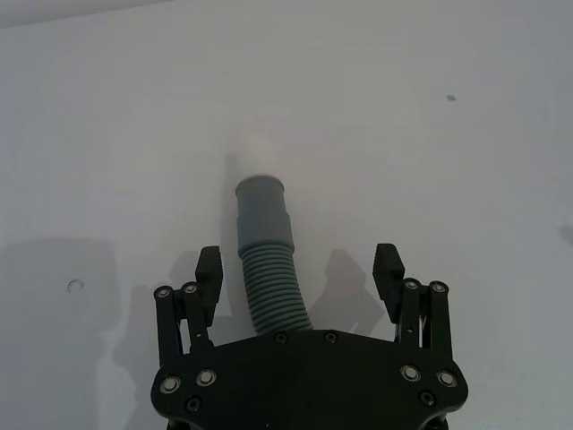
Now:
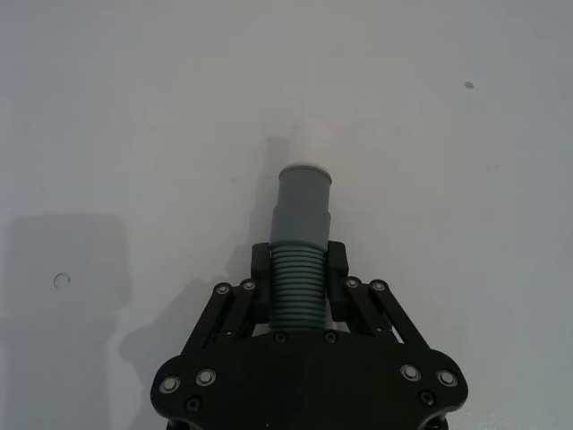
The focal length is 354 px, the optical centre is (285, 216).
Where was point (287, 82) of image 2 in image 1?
[286, 107]
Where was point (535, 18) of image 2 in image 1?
[506, 46]
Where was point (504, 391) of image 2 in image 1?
[491, 379]
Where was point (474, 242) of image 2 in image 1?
[460, 246]
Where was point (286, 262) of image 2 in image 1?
moved
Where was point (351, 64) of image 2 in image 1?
[343, 89]
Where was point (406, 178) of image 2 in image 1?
[396, 190]
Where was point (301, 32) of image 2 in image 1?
[297, 62]
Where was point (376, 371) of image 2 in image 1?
on the gripper
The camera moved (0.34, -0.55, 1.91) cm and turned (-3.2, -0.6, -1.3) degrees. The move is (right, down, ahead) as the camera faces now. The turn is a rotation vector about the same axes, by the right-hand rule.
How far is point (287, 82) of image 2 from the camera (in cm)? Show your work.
Same point in image 1: (286, 107)
Lens distortion: small
With the camera's turn undone = (286, 107) rotated by (3.2, 0.6, 1.3) degrees = (293, 85)
Disparity in x = 293 - 287 = 6 px, too small to triangulate
Depth by eye ≈ 21.1 cm
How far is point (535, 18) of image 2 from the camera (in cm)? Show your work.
Same point in image 1: (506, 46)
Lens distortion: small
With the camera's turn undone = (506, 46) rotated by (3.2, 0.6, 1.3) degrees = (522, 25)
Disparity in x = 522 - 535 = -13 px
Pixels from centre = 522 - 285 = 237 px
Depth = (focal length × move right - pixels from centre × move ahead) / disparity = (354 × 0.34 - 237 × 1.91) / (-13) = (120.36 - 452.67) / (-13) = -332.31 / (-13) = 25.6 cm
